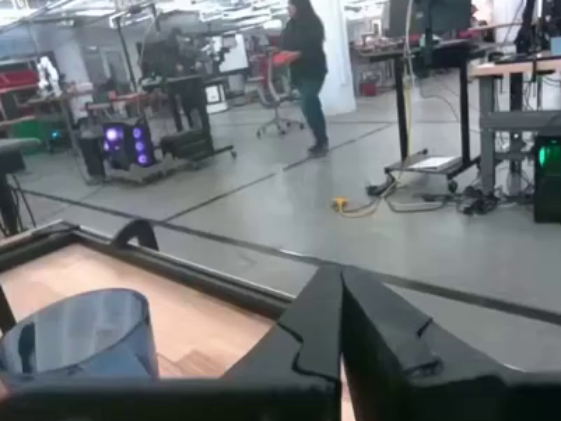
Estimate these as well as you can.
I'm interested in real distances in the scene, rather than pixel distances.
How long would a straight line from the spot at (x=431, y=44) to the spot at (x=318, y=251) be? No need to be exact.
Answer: Roughly 149 cm
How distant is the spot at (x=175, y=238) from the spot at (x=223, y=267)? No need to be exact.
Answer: Roughly 69 cm
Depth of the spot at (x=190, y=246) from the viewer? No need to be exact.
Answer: Roughly 289 cm
